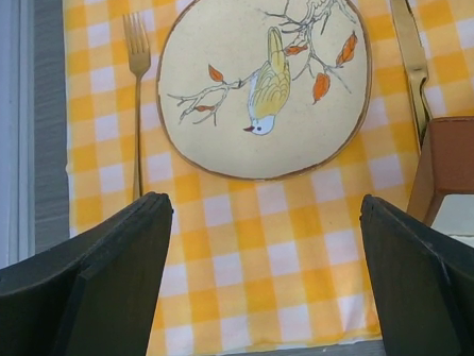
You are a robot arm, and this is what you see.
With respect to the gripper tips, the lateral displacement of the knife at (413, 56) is 128 millimetres to the right.
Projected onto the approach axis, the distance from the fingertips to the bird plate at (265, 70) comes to 222 millimetres.
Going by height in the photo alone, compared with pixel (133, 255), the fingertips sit higher.
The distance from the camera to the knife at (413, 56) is 366 millimetres.
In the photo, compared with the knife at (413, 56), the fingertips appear lower.
